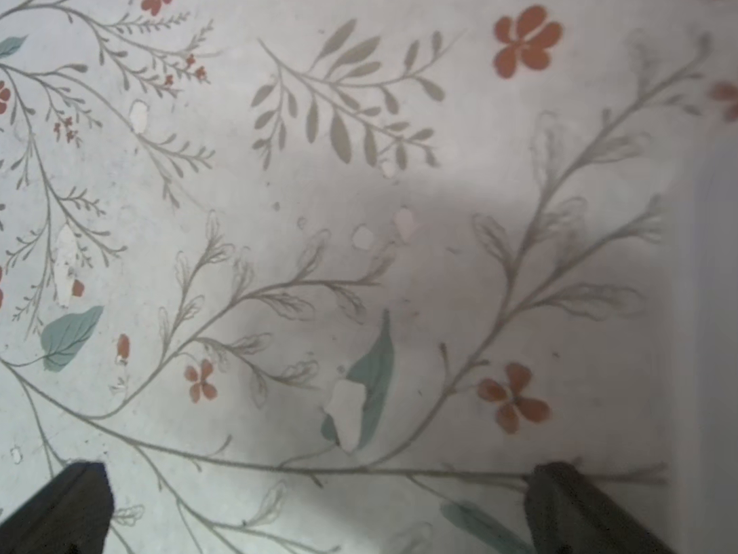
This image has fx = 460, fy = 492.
Query: ok so the point at <486, 94> and the point at <197, 3>, which one is further away from the camera in this shot
Result: point at <197, 3>
Query: I want to know how far the point at <451, 160> is from the camera. Answer in millimeters. Number only.
Result: 117
Query: If I'm looking through this camera, how far away is the point at <507, 347>? Answer in millimeters. Number only.
Result: 112
Query: Which one is more in the foreground, the point at <663, 413> or the point at <172, 86>?
Result: point at <663, 413>
Query: What's the camera depth reading for the point at <600, 76>? Answer in millimeters. Number only.
Result: 108
